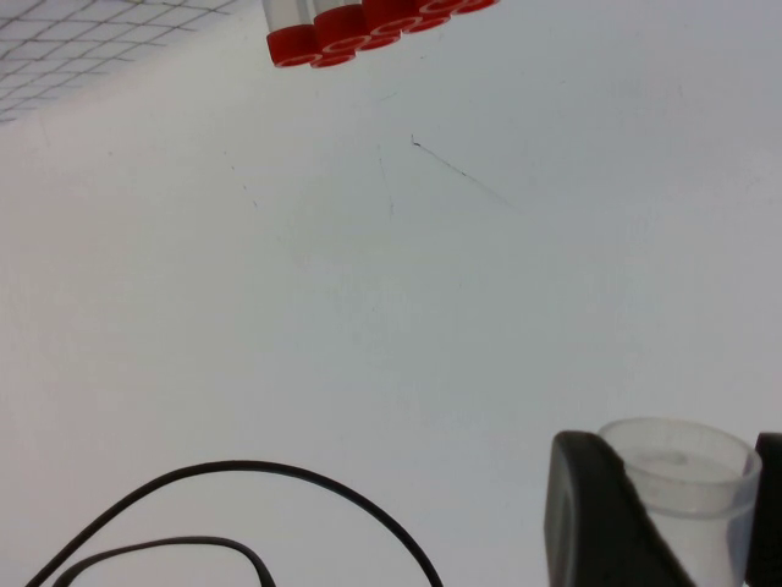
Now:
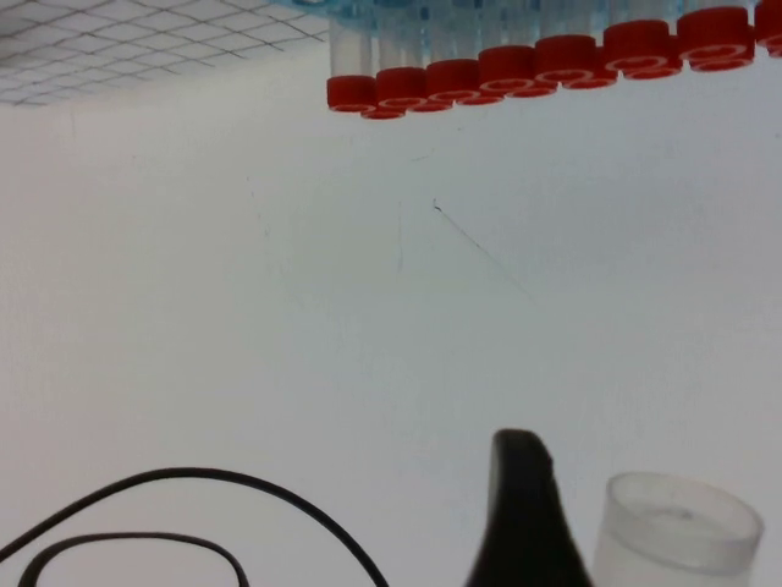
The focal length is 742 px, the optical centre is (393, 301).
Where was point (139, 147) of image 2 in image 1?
[113, 143]
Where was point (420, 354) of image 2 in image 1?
[429, 293]
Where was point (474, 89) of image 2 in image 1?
[414, 15]
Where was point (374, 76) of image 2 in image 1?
[312, 22]
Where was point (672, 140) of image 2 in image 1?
[639, 22]
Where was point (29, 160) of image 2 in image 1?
[13, 178]
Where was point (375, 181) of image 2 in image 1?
[349, 129]
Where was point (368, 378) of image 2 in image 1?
[383, 327]
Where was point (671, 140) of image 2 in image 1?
[638, 22]
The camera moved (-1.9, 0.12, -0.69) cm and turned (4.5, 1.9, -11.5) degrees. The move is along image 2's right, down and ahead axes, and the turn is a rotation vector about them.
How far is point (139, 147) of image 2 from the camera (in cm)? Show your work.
Match in image 1: (113, 143)
Lens distortion: small
Corrected for the turn = (113, 143) rotated by (-4.5, -1.9, 11.5) degrees = (121, 147)
Parallax in x = 121 - 139 = -18 px
Pixels from centre = 121 - 393 = -272 px
Depth = (focal length · move right - pixels from centre · move ahead) / parallax = (742 · (-1.9) - (-272) · (-0.69)) / (-18) = (-1409.8 - 187.68) / (-18) = -1597.48 / (-18) = 88.7 cm
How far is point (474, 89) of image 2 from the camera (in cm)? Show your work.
Match in image 1: (414, 15)
Lens distortion: small
Corrected for the turn = (414, 15) rotated by (-4.5, -1.9, 11.5) degrees = (439, 87)
Parallax in x = 439 - 474 = -35 px
Pixels from centre = 439 - 393 = 46 px
Depth = (focal length · move right - pixels from centre · move ahead) / parallax = (742 · (-1.9) - 46 · (-0.69)) / (-35) = (-1409.8 - (-31.74)) / (-35) = -1378.06 / (-35) = 39.4 cm
